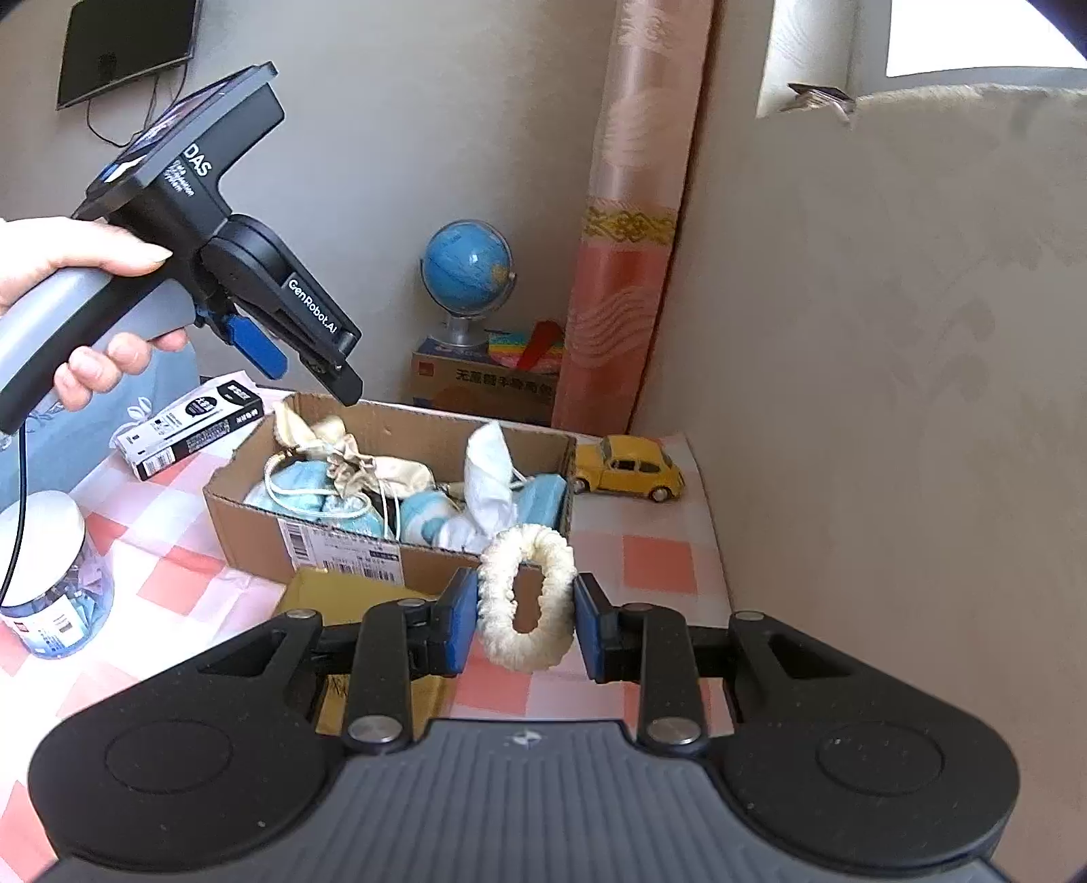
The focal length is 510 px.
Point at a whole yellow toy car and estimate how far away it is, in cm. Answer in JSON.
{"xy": [620, 464], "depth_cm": 42.3}
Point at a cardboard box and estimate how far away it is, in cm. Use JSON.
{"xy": [450, 378], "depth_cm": 108.8}
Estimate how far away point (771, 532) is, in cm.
31.2
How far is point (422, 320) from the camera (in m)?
1.270
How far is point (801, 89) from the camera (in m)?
0.343
